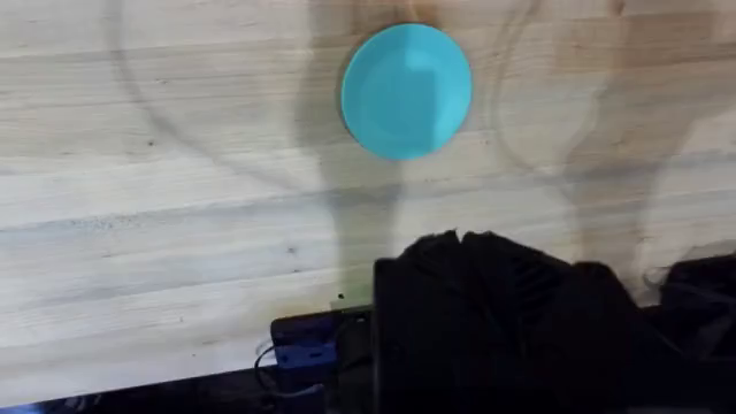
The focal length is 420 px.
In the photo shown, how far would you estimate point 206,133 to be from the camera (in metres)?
0.360

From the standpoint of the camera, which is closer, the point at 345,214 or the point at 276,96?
the point at 276,96

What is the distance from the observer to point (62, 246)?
38.9 cm

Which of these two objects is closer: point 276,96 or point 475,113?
point 276,96

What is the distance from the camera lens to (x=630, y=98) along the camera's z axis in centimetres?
40.4

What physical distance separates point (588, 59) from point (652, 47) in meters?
0.062

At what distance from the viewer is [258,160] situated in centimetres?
37.8

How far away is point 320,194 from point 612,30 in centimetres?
30.1

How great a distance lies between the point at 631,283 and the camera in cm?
52.8

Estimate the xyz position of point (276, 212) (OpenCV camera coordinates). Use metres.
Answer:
(-0.085, 0.001, 0.405)

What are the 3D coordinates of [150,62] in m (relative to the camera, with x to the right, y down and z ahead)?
(-0.167, -0.116, 0.327)

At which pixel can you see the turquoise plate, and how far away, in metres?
(405, 89), 0.362 metres

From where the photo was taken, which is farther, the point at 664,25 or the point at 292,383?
the point at 292,383

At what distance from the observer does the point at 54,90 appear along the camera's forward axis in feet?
1.069

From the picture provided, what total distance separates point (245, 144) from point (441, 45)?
0.612ft

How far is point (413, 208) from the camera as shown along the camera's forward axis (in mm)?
427

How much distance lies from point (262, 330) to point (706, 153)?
0.522 metres

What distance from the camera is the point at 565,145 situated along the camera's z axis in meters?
0.419
